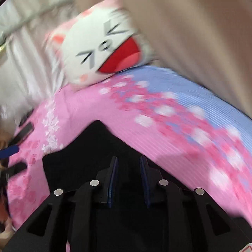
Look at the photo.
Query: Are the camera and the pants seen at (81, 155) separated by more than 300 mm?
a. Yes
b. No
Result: b
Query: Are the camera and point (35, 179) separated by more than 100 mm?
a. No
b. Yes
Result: b
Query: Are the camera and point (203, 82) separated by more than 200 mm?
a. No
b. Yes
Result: b
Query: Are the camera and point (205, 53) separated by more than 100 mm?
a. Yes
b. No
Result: a
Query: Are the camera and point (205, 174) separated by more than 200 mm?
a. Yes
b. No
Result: b
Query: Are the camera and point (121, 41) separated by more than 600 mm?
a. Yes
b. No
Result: b
